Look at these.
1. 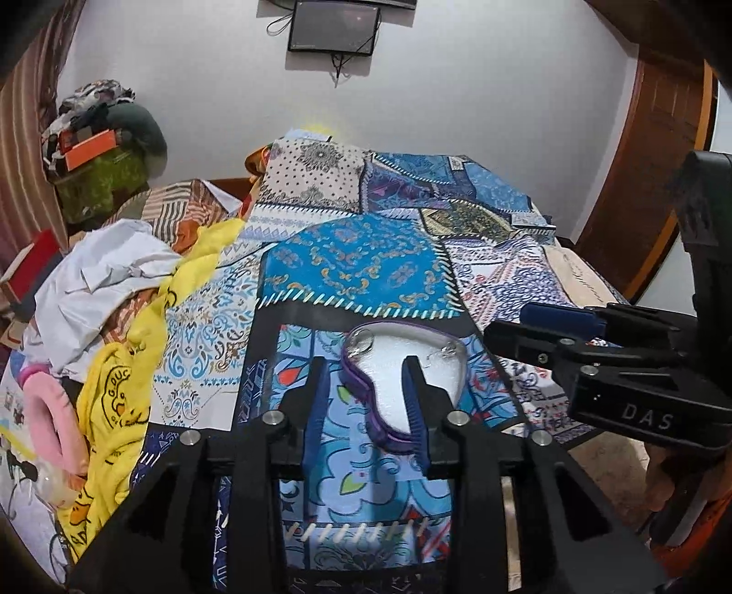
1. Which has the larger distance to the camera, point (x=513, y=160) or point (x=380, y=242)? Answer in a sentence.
Of point (x=513, y=160) and point (x=380, y=242), the more distant from the viewpoint is point (x=513, y=160).
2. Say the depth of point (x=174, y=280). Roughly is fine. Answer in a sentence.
The scene depth at point (x=174, y=280) is 14 inches.
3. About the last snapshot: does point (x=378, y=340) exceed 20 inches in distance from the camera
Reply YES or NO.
NO
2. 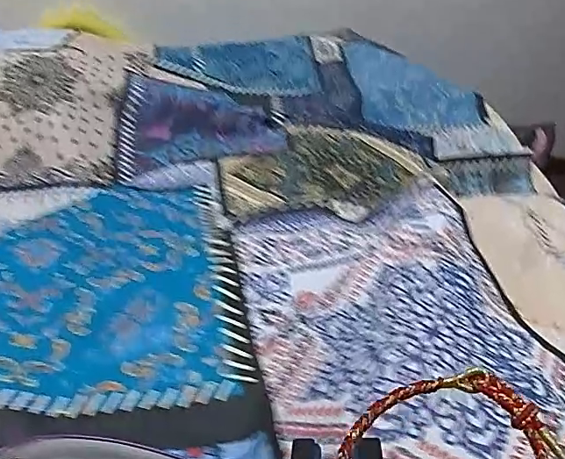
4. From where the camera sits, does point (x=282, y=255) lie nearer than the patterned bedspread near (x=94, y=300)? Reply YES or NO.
NO
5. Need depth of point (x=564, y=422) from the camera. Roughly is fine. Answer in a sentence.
In camera coordinates, point (x=564, y=422) has a depth of 9 inches.
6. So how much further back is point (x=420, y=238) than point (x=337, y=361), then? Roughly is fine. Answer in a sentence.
The range offset of point (x=420, y=238) beyond point (x=337, y=361) is 3 inches.
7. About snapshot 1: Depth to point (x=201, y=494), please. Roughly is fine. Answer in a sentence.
The scene depth at point (x=201, y=494) is 2 inches.
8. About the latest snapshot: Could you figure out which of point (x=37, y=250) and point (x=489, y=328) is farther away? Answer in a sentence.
Depth comparison of point (x=37, y=250) and point (x=489, y=328): the farther is point (x=37, y=250).
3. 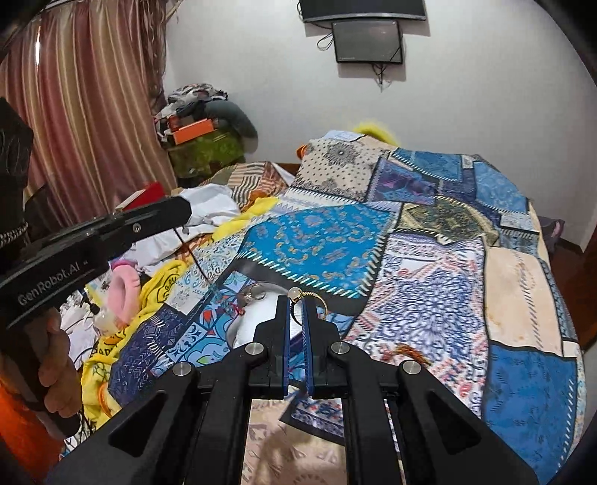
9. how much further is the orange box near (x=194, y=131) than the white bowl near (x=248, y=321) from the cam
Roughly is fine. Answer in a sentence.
Behind the white bowl near (x=248, y=321), at a greater camera distance, sits the orange box near (x=194, y=131), by 42 inches.
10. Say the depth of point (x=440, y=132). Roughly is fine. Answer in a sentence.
Relative to the camera, point (x=440, y=132) sits at a depth of 42 inches.
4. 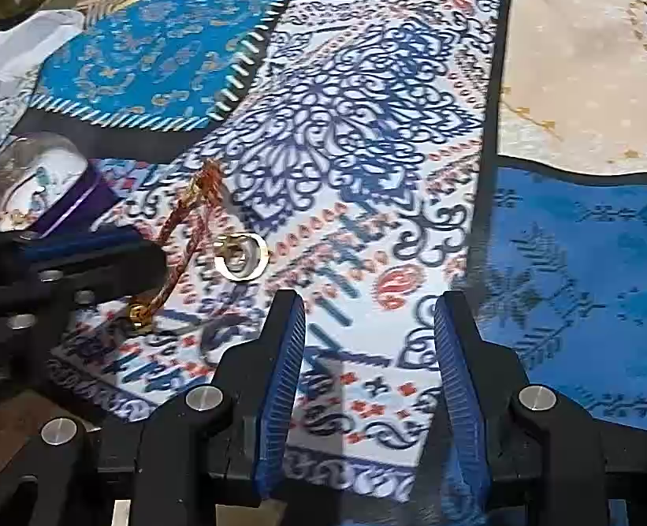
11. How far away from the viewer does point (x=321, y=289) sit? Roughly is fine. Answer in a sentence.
In camera coordinates, point (x=321, y=289) has a depth of 7 inches.
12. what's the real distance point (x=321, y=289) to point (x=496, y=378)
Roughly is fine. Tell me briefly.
Straight-line distance, point (x=321, y=289) to point (x=496, y=378): 3 inches.
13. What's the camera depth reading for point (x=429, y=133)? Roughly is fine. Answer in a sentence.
Relative to the camera, point (x=429, y=133) sits at a depth of 8 inches.
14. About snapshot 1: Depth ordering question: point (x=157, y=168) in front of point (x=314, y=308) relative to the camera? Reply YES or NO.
NO
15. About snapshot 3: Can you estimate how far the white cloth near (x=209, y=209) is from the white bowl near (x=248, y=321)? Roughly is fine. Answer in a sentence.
Taking depth into account, the white bowl near (x=248, y=321) and the white cloth near (x=209, y=209) are 28 inches apart.
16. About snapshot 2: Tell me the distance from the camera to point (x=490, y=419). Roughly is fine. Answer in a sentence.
Measured from the camera, point (x=490, y=419) is 9 inches away.
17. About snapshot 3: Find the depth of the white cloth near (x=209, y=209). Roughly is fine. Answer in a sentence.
The distance between the lens and the white cloth near (x=209, y=209) is 34 inches.
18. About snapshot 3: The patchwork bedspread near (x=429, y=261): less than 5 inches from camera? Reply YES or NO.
NO
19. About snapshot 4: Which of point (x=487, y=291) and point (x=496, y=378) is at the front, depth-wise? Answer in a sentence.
Comparing how far point (x=487, y=291) and point (x=496, y=378) are from the camera, the nearer is point (x=496, y=378).
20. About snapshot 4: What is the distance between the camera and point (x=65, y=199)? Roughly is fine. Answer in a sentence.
Relative to the camera, point (x=65, y=199) sits at a depth of 9 inches.
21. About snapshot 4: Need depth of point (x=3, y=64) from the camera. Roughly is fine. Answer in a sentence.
The depth of point (x=3, y=64) is 30 inches.
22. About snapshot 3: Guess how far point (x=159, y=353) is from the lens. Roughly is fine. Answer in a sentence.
The distance between the lens and point (x=159, y=353) is 10 inches.
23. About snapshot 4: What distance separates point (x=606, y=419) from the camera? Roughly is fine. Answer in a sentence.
Point (x=606, y=419) has a depth from the camera of 4 inches.
